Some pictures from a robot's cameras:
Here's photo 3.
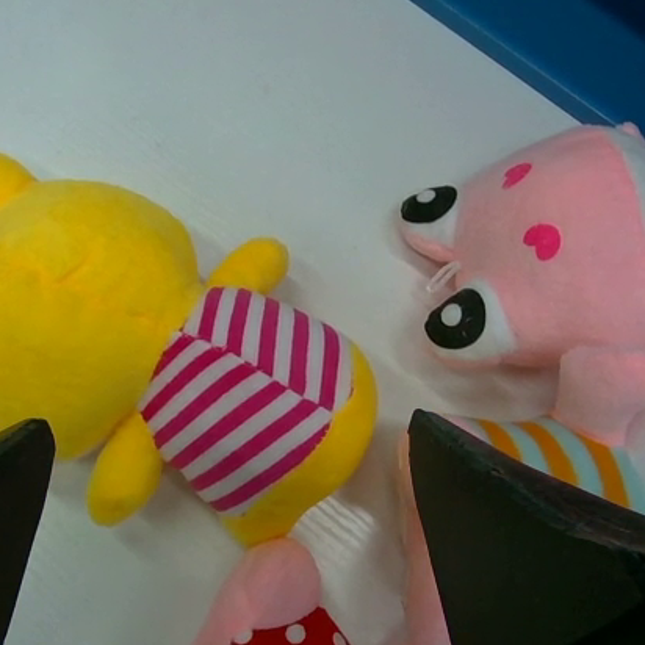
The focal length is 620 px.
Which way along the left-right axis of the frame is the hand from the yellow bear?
Right.
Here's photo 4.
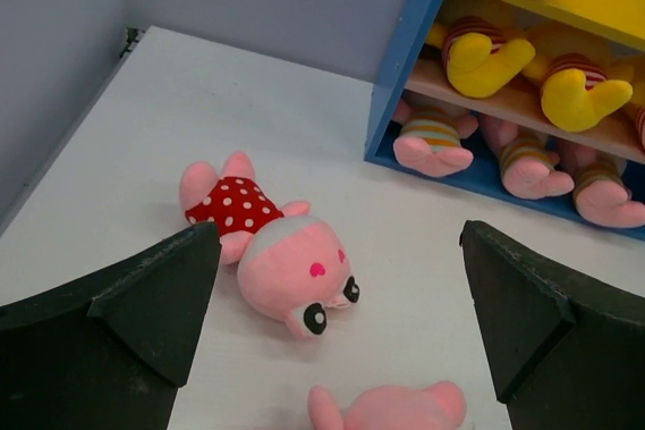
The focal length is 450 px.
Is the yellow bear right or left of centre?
Right.
